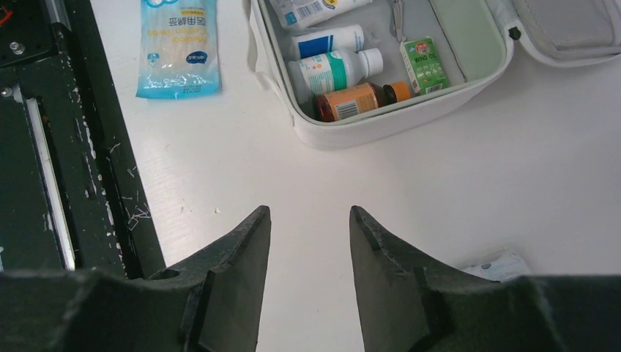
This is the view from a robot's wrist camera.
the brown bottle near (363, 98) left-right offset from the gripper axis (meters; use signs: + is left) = -0.05
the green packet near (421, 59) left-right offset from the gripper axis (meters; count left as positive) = -0.13
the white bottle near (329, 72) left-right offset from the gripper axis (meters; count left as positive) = -0.02
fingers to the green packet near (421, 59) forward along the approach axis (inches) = 10
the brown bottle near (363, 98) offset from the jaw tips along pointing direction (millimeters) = 181
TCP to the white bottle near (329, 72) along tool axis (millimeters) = 206
